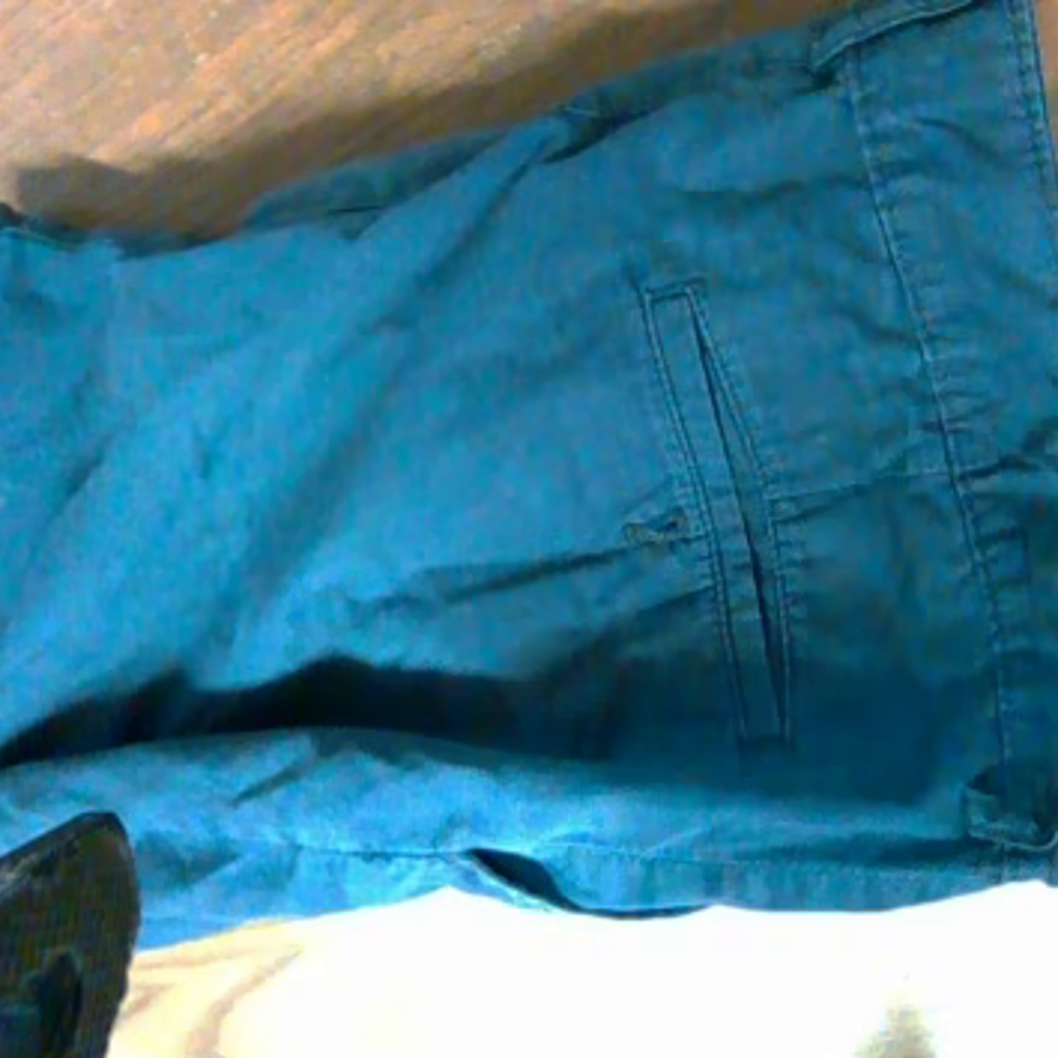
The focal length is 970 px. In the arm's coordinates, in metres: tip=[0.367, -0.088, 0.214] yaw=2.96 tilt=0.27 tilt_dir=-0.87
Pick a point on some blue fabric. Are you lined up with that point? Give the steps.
Blue fabric: at (485, 536)
Going straight down, the gripper lands at: (759, 476)
Offset right in the picture: about -0.089 m
Offset up in the picture: about -0.024 m
Picture right, in the arm's axes = (cos(yaw), sin(yaw)) = (cos(2.96), sin(2.96)) = (-0.984, 0.181)
Picture up, in the arm's axes = (-sin(yaw), cos(yaw)) = (-0.181, -0.984)
Move = offset right * picture right + offset up * picture up = -0.089 * (-0.984, 0.181) + (-0.024) * (-0.181, -0.984) = (0.092, 0.008) m
Goal = tip + move = (0.367, -0.088) + (0.092, 0.008) = (0.459, -0.080) m
Length of the move = sqrt(0.092^2 + 0.008^2) = 0.092 m
Lined up (within 0.02 m)? 0.092 >= 0.02, so no
